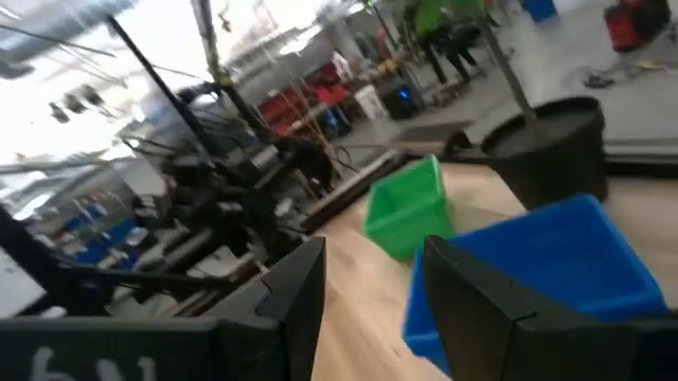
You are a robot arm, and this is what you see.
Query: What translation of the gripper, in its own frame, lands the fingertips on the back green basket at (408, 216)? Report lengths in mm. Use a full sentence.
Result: It's 70 mm to the right, 125 mm down and 297 mm forward.
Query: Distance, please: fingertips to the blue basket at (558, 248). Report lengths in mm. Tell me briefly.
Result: Distance is 257 mm.
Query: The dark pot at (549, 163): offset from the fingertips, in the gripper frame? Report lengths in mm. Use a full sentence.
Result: Go 187 mm to the right, 34 mm down and 221 mm forward.
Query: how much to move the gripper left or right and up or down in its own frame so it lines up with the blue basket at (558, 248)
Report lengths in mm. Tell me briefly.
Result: Go 175 mm to the right and 94 mm down.
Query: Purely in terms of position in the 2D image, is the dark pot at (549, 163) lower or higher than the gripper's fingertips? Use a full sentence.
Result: The dark pot at (549, 163) is higher in the 2D image.
